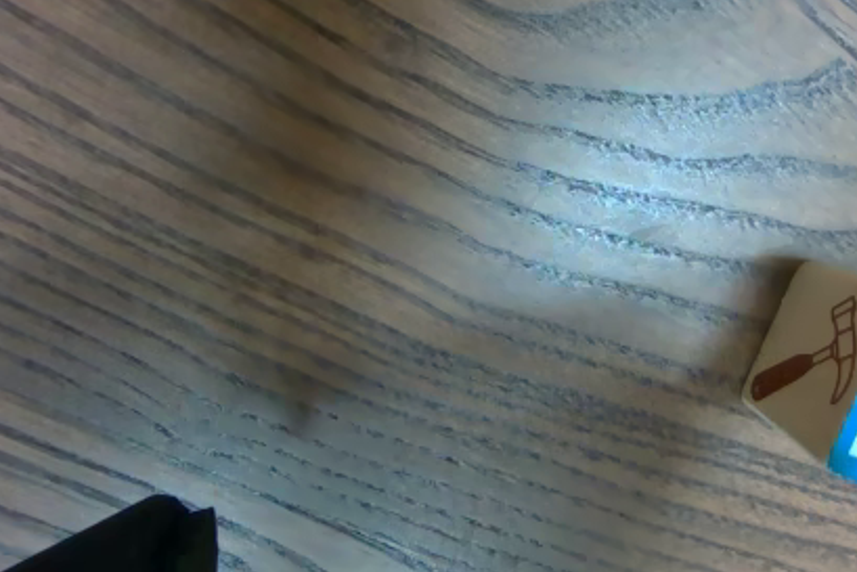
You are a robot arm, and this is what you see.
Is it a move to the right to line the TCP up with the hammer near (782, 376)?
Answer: yes
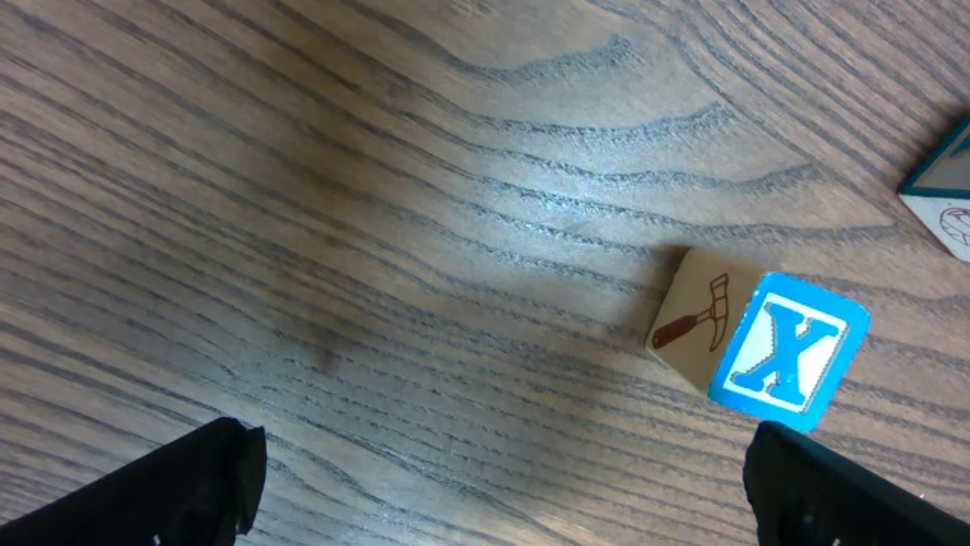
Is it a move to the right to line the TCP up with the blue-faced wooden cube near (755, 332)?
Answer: yes
